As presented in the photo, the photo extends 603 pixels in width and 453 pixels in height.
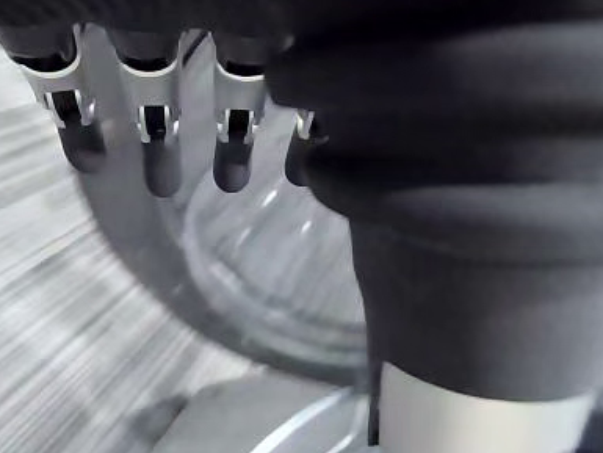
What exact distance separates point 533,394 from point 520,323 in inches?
0.62

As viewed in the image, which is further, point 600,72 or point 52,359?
point 52,359

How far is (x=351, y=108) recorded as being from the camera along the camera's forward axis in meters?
0.06

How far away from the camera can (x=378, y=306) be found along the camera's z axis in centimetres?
8.3

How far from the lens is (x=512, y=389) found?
73mm

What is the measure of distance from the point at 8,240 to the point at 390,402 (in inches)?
23.10

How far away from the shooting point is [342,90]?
6.2 cm

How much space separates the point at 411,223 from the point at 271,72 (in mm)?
34

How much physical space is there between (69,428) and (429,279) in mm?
585

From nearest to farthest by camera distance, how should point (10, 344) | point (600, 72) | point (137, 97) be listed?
point (600, 72) → point (137, 97) → point (10, 344)

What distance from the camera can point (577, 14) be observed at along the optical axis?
49 mm

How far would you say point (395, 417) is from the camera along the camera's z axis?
9.4 centimetres

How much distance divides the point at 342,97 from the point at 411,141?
0.036 feet

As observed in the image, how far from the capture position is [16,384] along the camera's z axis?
0.49 metres

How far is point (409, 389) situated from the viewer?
87 mm

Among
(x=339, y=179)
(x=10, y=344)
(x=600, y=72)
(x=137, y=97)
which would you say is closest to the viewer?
(x=600, y=72)

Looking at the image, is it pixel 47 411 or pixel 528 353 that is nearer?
pixel 528 353

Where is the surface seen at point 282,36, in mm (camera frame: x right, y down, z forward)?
(-3, -29, 75)

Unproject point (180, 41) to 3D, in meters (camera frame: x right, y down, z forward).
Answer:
(-0.034, -0.052, 0.132)

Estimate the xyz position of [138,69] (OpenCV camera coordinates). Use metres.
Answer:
(-0.048, -0.046, 0.137)

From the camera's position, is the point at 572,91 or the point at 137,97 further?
the point at 137,97

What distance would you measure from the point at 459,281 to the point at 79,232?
640 mm

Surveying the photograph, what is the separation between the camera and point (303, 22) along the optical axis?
0.07 m
